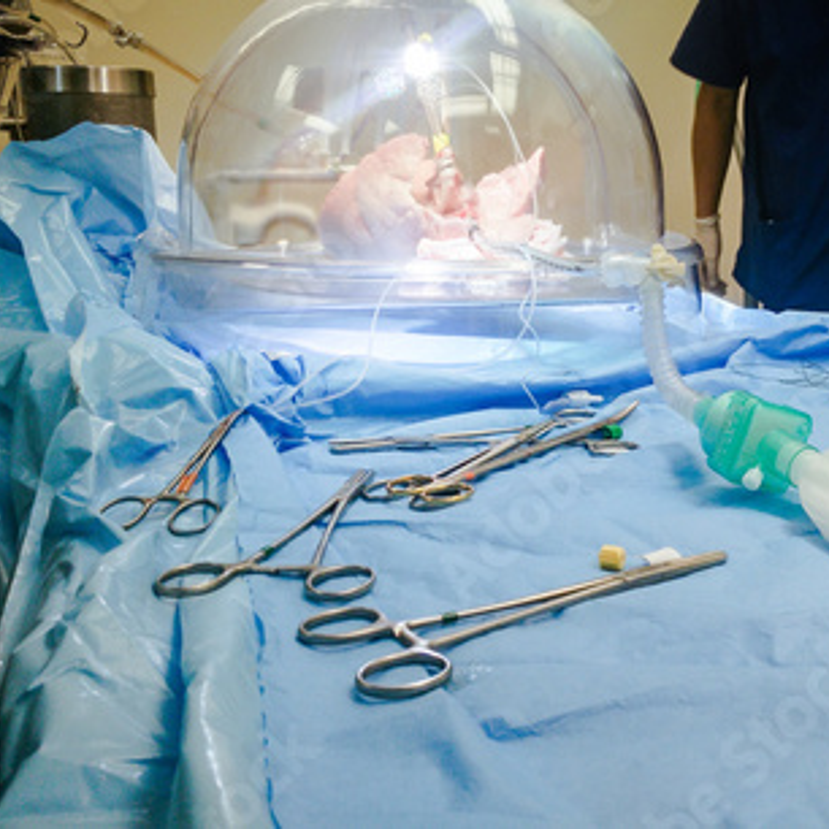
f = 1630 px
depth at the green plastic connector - 85.2cm.
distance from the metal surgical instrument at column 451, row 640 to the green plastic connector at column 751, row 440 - 22.6cm.
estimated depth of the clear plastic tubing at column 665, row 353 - 102.6cm.
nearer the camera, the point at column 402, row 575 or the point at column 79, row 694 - The point at column 79, row 694.
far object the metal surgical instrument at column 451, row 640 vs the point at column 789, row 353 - The point at column 789, row 353.
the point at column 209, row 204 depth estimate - 132.9cm.
